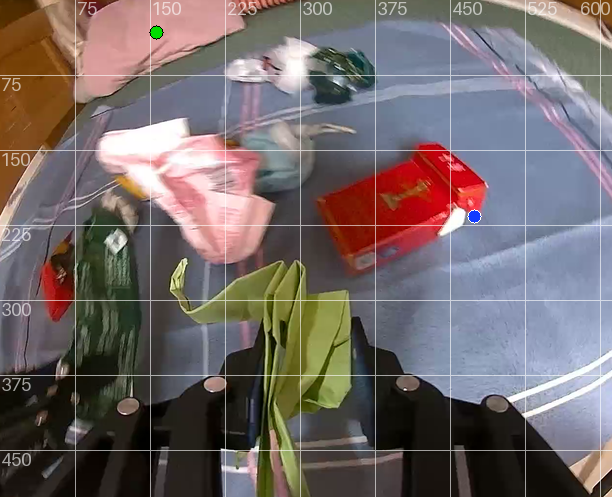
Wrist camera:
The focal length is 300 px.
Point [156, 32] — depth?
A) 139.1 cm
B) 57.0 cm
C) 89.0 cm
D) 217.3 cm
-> B
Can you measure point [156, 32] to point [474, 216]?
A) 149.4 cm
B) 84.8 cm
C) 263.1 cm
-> B
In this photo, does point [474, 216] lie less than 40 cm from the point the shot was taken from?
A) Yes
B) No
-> A
